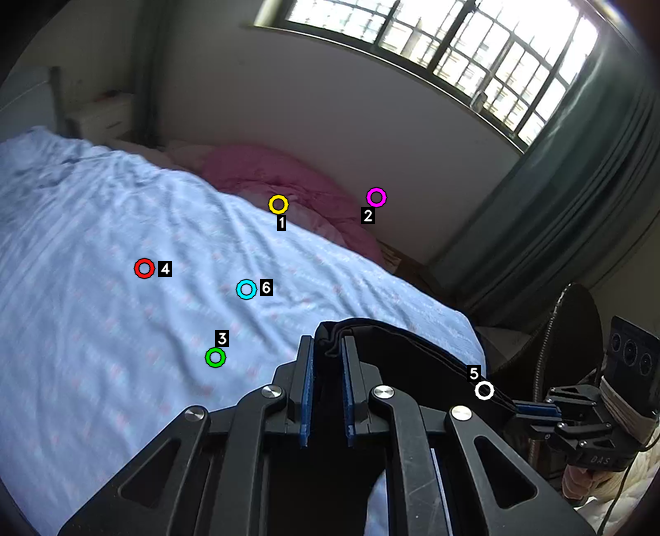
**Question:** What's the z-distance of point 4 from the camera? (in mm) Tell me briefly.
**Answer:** Approximately 329 mm.

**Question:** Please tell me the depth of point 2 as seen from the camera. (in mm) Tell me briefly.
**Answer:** Point 2 sits about 1198 mm away.

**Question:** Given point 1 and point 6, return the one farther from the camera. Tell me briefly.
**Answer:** point 1

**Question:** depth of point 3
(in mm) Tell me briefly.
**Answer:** Around 303 mm.

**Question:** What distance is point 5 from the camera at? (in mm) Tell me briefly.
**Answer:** The depth is 143 mm.

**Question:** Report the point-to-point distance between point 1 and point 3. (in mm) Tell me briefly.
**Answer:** roughly 867 mm

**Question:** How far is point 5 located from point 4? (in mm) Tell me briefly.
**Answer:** Looks like 457 mm.

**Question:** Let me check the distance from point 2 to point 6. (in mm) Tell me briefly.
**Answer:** My estimate is 989 mm.

